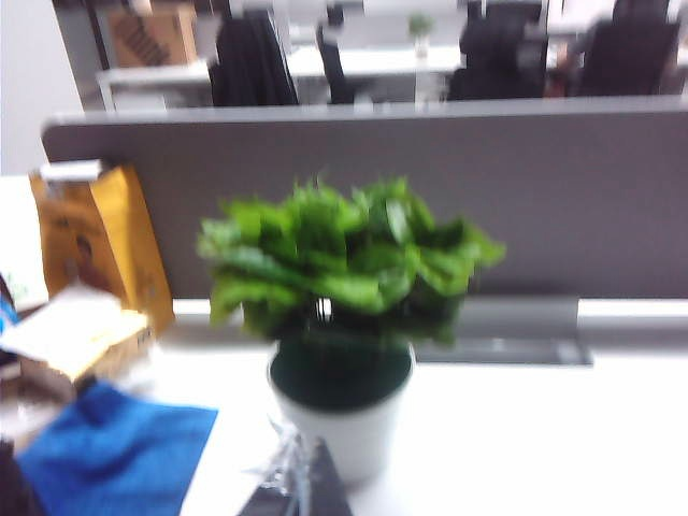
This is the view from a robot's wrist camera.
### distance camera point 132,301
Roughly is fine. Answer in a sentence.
The depth is 73 centimeters.

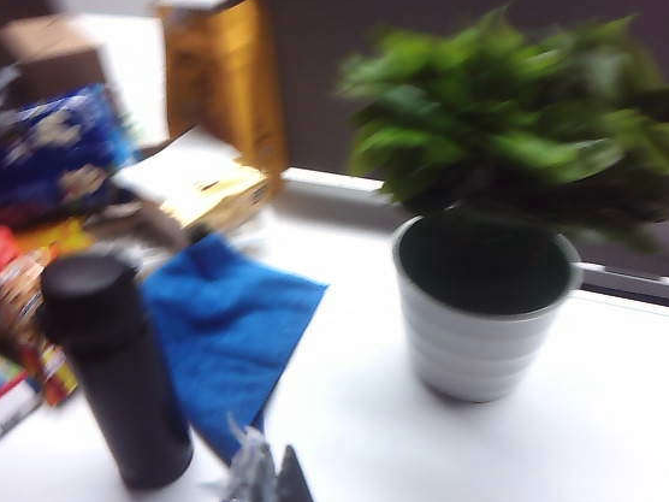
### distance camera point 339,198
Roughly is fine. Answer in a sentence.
The depth is 81 centimeters.

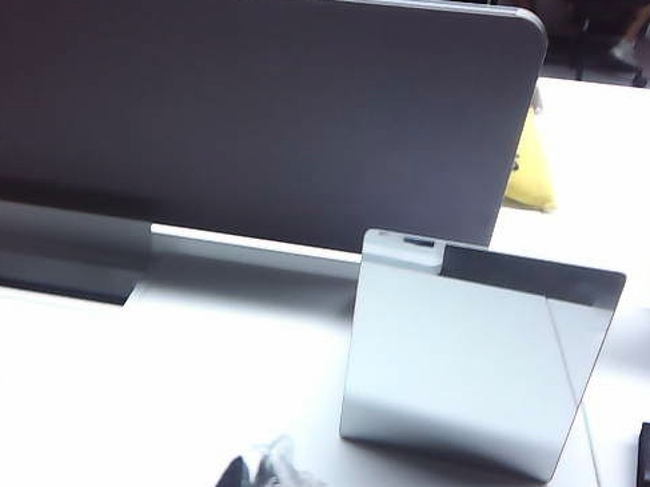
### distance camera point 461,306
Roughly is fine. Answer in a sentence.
The depth is 50 centimeters.

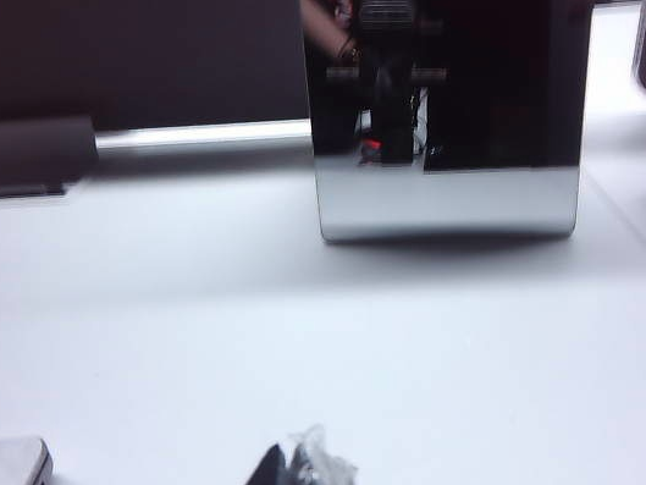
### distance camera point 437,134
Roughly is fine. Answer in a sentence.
The depth is 41 centimeters.

